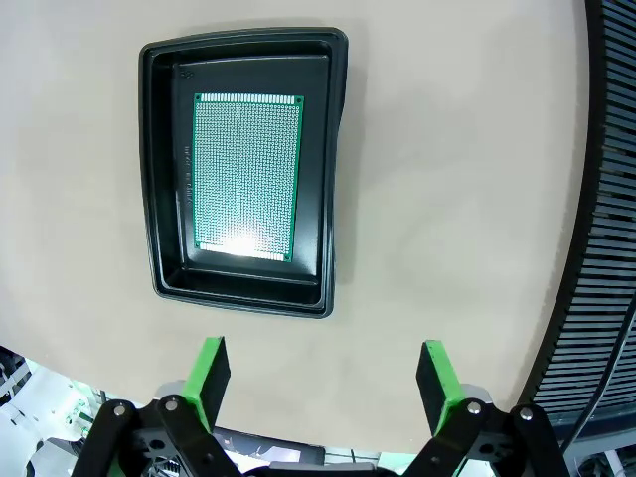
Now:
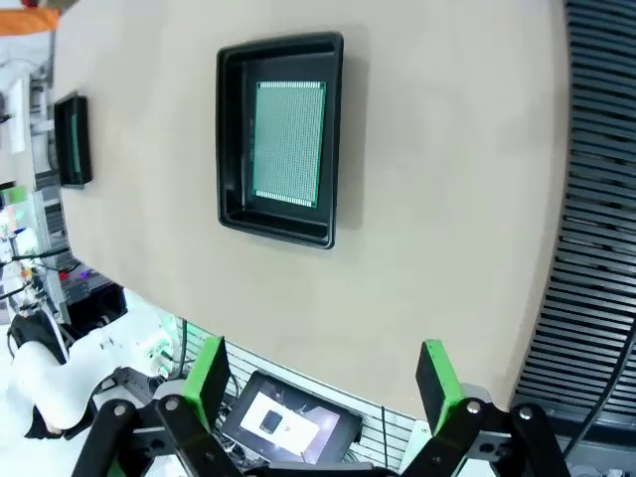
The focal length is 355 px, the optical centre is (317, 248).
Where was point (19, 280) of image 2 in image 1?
out of view
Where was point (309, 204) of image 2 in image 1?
[283, 257]
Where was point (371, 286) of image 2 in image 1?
[365, 343]
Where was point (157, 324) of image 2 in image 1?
[67, 384]
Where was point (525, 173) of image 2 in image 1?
[542, 208]
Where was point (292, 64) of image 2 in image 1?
[252, 68]
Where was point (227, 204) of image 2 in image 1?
[162, 264]
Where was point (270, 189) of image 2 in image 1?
[222, 240]
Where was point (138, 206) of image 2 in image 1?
[29, 264]
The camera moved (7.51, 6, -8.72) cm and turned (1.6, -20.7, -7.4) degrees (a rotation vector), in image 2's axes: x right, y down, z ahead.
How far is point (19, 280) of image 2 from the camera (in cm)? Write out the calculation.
Match in image 1: out of view, so can't triangulate
Estimated depth ≈ 173.7 cm
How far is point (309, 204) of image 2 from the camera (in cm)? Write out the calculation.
Match in image 1: (283, 257)
Lens distortion: small
Without the rotation = (283, 257) rotated by (-1.6, 20.7, 7.4) degrees = (412, 271)
Parallax in x = 412 - 309 = 103 px
Pixels from centre = 412 - 317 = 95 px
Depth = (focal length × move right - pixels from centre × move ahead) / parallax = (355 × 7.51 - 95 × (-8.72)) / 103 = (2666.05 - (-828.4)) / 103 = 3494.45 / 103 = 33.9 cm
